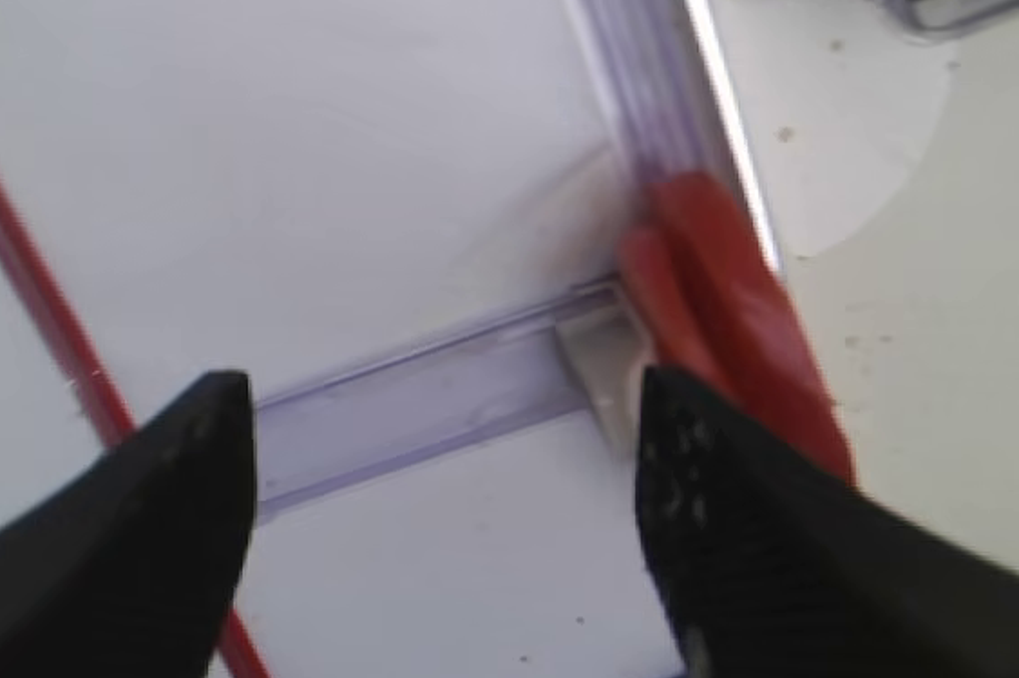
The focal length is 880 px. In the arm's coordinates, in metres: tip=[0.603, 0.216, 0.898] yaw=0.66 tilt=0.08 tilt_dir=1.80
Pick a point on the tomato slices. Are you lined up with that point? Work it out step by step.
Tomato slices: pixel (730, 326)
Spot straight below the gripper: (425, 202)
Offset right in the picture ~ 0.059 m
Offset up in the picture ~ -0.010 m
Picture right, in the arm's axes = (cos(yaw), sin(yaw)) = (cos(0.66), sin(0.66)) = (0.790, 0.613)
Picture up, in the arm's axes = (-sin(yaw), cos(yaw)) = (-0.613, 0.790)
Move = offset right * picture right + offset up * picture up = 0.059 * (0.790, 0.613) + (-0.010) * (-0.613, 0.790) = (0.053, 0.028) m
New position = tip + move = (0.603, 0.216) + (0.053, 0.028) = (0.656, 0.244) m
Length of the move = sqrt(0.053**2 + 0.028**2) = 0.060 m
Lined up (within 0.02 m)? 0.060 >= 0.02, so no
